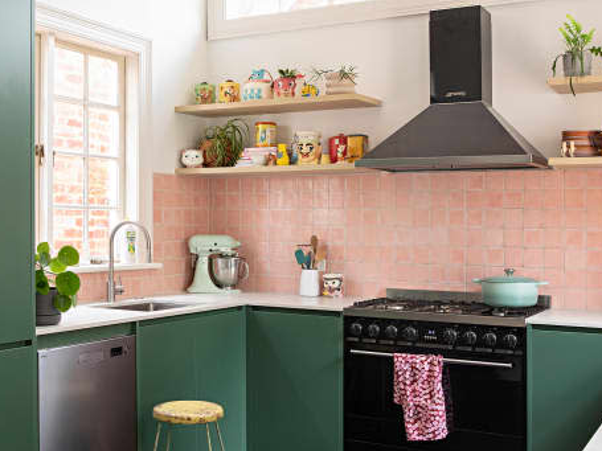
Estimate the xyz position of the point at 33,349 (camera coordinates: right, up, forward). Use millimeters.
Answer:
(-957, -446, 2909)

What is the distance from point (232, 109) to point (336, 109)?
0.59 meters

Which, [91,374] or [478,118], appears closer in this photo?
[91,374]

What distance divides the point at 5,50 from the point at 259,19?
2.28 m

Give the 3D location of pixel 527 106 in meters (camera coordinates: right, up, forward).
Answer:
(1.13, 0.60, 4.19)

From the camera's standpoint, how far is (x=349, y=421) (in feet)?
13.0

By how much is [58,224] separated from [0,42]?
1.35 metres

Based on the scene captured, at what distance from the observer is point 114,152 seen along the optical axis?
4392 millimetres

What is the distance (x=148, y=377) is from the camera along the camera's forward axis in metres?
3.52

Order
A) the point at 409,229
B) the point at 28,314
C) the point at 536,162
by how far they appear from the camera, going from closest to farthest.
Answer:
the point at 28,314 < the point at 536,162 < the point at 409,229

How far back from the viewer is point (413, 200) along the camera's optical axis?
4466mm

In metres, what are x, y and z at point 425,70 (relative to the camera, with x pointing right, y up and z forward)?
(0.66, 0.83, 4.44)

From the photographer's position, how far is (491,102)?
4221 millimetres

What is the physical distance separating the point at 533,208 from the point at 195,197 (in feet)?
6.31

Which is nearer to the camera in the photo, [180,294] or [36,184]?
[36,184]

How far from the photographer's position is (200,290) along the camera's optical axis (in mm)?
4646

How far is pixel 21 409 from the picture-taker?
2867 millimetres

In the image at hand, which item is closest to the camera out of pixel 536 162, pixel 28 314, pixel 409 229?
pixel 28 314

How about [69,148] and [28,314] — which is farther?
[69,148]

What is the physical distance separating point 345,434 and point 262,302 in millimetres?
780

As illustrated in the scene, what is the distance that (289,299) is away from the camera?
4386 millimetres

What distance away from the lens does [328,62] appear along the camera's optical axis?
15.4 feet

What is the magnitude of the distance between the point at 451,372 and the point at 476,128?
1123 millimetres
